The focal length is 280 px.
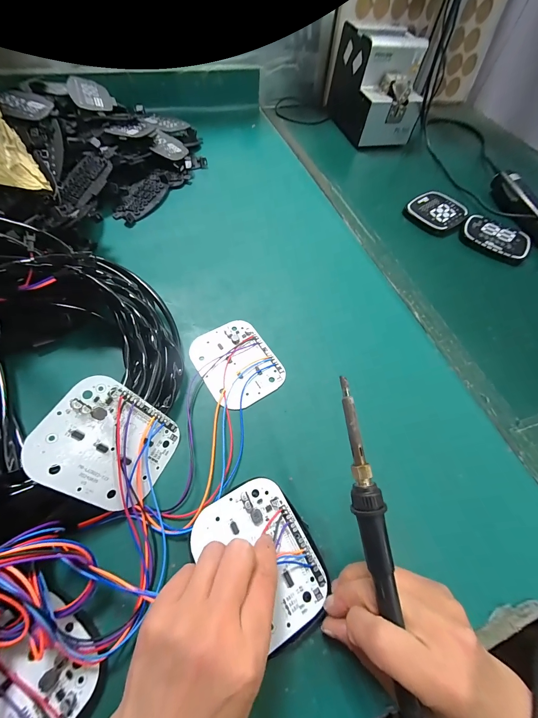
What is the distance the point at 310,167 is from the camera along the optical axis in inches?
21.36

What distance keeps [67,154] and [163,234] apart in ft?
0.63

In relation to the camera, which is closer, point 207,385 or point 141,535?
point 141,535

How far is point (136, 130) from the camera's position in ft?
1.54

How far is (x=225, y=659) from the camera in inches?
5.39

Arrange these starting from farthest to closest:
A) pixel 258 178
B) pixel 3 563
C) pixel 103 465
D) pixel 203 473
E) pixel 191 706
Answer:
1. pixel 258 178
2. pixel 203 473
3. pixel 103 465
4. pixel 3 563
5. pixel 191 706

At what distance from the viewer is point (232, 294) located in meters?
0.37

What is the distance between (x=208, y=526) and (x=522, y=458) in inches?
12.71

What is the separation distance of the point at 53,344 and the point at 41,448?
0.16 m

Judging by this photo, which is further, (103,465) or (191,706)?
(103,465)

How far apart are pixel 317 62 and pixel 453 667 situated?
100.3 centimetres

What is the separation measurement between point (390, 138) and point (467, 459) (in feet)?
2.17

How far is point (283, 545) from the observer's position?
22.4 centimetres

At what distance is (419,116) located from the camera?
58.3 centimetres

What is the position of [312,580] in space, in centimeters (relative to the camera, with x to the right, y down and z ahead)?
(3.3, 17.2, 21.5)

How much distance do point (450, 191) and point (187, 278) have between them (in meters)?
0.57

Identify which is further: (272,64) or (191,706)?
(272,64)

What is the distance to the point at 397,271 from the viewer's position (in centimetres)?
42.0

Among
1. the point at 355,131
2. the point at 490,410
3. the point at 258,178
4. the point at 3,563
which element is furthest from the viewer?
the point at 355,131

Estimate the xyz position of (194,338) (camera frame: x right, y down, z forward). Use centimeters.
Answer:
(-8.8, -2.5, 32.7)

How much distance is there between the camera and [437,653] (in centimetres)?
15.3

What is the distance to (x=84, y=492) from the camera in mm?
210

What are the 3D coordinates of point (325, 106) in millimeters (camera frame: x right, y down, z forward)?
(138, -622, 684)
